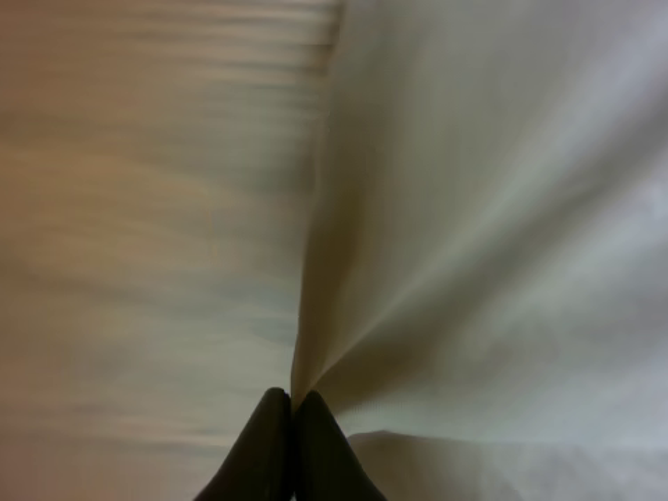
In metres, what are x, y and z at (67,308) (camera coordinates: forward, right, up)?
(0.255, -0.159, -0.035)

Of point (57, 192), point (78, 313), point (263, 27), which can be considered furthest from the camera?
point (78, 313)

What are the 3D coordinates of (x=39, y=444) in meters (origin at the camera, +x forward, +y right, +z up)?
(0.291, -0.203, -0.134)

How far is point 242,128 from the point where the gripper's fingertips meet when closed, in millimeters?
162

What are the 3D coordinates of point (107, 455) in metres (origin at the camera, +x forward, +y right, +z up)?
(0.295, -0.155, -0.141)

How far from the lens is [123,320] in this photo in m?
0.258

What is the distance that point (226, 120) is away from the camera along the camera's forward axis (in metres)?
0.219

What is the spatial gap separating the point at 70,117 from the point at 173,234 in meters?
0.078

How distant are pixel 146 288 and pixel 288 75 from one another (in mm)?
141

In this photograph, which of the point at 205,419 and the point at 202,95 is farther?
the point at 205,419

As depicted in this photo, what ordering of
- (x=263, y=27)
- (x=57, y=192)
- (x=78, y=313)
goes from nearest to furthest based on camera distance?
(x=263, y=27) → (x=57, y=192) → (x=78, y=313)

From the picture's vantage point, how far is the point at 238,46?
207mm

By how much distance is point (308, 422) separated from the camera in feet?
0.252

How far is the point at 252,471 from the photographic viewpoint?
60 mm

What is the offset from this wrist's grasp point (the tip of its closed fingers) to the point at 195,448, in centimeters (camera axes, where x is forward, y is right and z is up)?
(19.8, -8.3, -9.8)

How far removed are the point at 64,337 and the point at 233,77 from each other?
0.186 m

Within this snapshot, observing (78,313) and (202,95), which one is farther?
(78,313)

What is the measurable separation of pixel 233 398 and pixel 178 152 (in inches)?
6.05

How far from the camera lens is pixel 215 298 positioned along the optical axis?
253mm

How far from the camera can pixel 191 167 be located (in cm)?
22.7

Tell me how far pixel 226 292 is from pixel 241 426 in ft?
0.313

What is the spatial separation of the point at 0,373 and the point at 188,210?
0.174 m

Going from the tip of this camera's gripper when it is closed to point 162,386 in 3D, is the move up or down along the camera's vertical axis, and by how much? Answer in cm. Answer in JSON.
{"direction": "down", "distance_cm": 5.1}

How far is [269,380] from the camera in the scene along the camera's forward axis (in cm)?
27.4

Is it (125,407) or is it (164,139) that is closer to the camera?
(164,139)

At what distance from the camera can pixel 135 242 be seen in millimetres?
241
